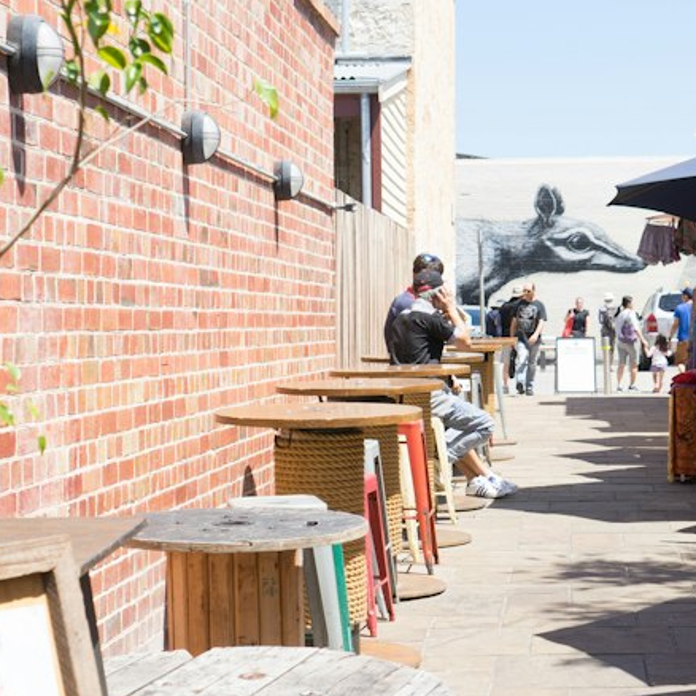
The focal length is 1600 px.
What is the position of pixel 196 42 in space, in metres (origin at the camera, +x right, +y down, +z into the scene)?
(-0.69, -1.39, 7.33)

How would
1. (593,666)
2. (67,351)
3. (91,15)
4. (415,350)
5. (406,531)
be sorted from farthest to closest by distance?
1. (415,350)
2. (406,531)
3. (593,666)
4. (67,351)
5. (91,15)

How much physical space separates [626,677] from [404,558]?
9.98 ft

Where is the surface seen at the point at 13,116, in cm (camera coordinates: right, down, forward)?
(-101, -70, 483)

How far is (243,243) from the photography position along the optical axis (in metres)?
8.58

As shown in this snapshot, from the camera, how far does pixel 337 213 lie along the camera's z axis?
12.4 metres

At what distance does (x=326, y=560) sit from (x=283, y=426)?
1.20m

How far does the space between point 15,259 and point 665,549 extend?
5980 mm

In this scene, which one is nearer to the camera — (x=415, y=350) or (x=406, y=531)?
(x=406, y=531)

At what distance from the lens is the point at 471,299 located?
157ft

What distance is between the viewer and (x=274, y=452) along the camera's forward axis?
27.7ft

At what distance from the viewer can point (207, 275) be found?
7.64 m

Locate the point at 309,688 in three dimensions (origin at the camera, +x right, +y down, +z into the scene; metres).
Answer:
(-0.10, 0.85, 3.98)

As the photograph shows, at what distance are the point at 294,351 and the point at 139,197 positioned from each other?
404 centimetres

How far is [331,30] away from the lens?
37.3ft

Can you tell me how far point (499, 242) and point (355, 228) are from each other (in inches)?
1427

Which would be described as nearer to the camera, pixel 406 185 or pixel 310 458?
pixel 310 458

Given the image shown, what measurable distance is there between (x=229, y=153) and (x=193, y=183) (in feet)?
2.75

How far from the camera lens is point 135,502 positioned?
247 inches

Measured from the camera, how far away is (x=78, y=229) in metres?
5.49

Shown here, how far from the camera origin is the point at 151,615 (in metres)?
6.52

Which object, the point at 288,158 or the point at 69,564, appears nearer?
the point at 69,564

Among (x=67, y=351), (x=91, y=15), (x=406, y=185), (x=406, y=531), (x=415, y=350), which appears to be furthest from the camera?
(x=406, y=185)
